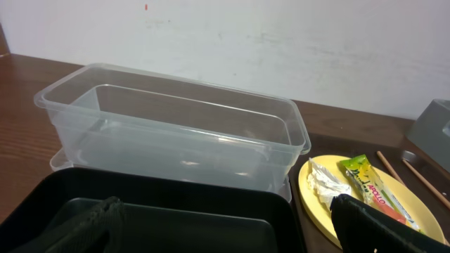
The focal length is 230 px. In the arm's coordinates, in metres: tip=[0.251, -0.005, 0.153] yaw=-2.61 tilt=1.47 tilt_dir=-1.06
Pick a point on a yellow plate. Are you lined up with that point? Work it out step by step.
Yellow plate: pixel (416, 208)
Where the gripper would land if lowered straight down: below the picture
Error right in the picture ≈ 0.301 m
Error up in the picture ≈ 0.149 m
Picture right, in the arm's axes = (cos(yaw), sin(yaw)) = (cos(-2.61), sin(-2.61)) = (-0.862, -0.507)
Picture up, in the arm's axes = (-sin(yaw), cos(yaw)) = (0.507, -0.862)
Move = error right × picture right + error up × picture up = 0.301 × (-0.862, -0.507) + 0.149 × (0.507, -0.862) = (-0.184, -0.281) m
Goal = tip + move = (0.251, -0.005) + (-0.184, -0.281) = (0.067, -0.286) m
Distance to move = √((-0.184)² + (-0.281)²) = 0.336 m
Lined up (within 0.02 m)? 0.336 ≥ 0.02, so no
